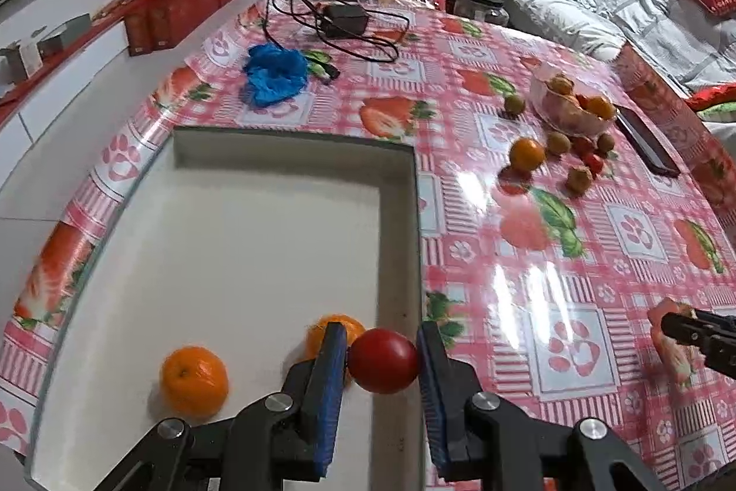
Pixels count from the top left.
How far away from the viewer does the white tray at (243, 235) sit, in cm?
I'd say 24.1 centimeters.

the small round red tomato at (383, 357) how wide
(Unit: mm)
roughly 22 millimeters

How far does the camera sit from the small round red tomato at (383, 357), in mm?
Depth: 106 millimeters.

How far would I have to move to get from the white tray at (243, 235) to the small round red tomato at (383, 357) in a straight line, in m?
Looks like 0.171 meters.

